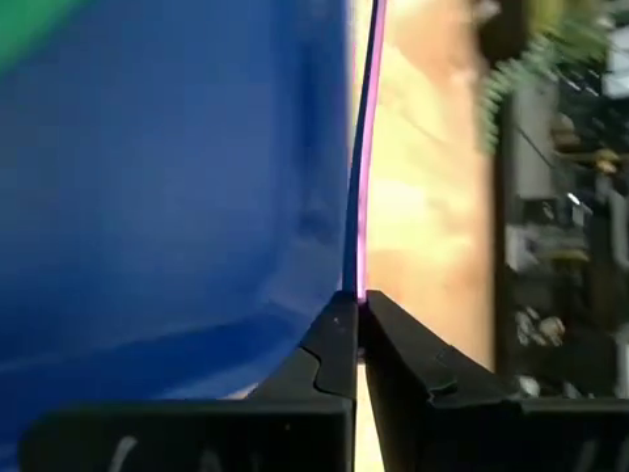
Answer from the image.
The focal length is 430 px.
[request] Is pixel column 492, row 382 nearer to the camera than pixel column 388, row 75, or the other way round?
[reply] pixel column 492, row 382
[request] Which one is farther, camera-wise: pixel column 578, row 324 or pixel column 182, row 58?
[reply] pixel column 578, row 324
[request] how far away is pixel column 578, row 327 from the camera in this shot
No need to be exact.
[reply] 20 inches
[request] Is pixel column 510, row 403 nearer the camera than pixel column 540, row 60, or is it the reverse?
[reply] pixel column 510, row 403
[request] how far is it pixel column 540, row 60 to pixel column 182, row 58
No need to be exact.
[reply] 18 inches
